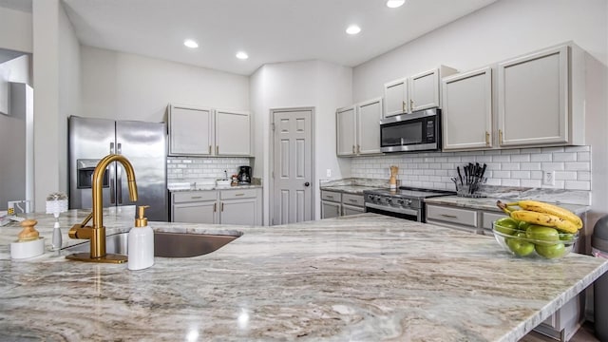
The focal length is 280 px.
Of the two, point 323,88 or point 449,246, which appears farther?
point 323,88

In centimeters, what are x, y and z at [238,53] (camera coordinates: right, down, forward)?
(-94, -169, 405)

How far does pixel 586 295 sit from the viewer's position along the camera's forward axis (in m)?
2.13

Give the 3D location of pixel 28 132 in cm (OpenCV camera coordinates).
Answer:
(-264, -37, 269)

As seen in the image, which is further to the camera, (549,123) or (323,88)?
(323,88)

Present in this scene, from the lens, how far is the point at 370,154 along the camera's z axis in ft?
12.7

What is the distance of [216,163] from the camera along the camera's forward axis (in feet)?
15.4

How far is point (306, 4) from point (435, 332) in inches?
120

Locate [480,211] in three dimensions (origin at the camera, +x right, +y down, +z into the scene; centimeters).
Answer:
(144, 33, 229)

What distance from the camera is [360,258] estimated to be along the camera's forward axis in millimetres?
952

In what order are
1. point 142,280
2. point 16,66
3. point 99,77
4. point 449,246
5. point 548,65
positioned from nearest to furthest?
point 142,280
point 449,246
point 548,65
point 16,66
point 99,77

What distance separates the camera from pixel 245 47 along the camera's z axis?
387 cm

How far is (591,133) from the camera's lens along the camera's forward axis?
217 cm

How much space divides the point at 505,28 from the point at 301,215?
10.6 feet

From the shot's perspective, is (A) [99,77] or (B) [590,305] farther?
(A) [99,77]

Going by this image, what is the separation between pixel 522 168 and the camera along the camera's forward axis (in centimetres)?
255

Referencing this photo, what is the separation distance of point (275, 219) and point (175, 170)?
1.74m

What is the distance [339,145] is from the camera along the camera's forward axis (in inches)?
172

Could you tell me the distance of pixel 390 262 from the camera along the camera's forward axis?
914 millimetres

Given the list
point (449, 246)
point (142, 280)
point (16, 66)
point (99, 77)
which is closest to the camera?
point (142, 280)

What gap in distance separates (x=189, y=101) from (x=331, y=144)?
7.81 feet

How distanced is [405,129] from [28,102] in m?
3.83

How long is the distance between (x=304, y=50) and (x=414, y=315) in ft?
12.8
